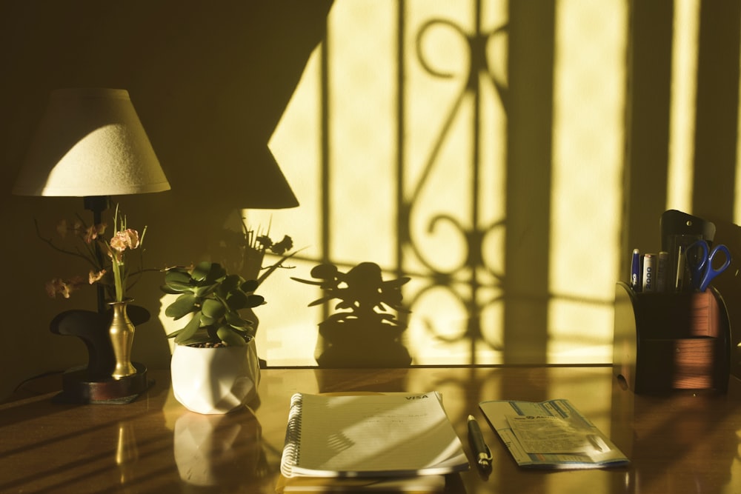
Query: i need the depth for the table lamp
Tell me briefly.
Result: It's roughly 1.18 m from the lens.
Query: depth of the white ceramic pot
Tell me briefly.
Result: That's 1.19 m.
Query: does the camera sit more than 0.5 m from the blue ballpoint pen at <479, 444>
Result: Yes
